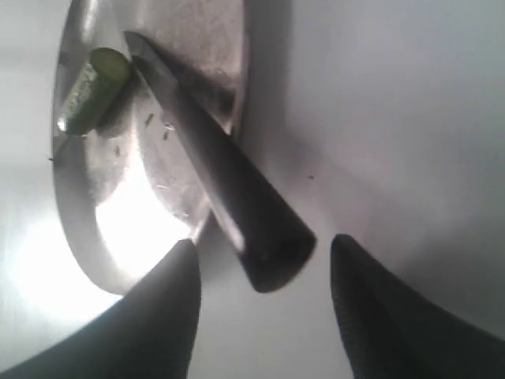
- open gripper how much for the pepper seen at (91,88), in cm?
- It measures about 2.6 centimeters.
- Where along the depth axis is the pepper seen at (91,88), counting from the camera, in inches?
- 10.3 inches, roughly.
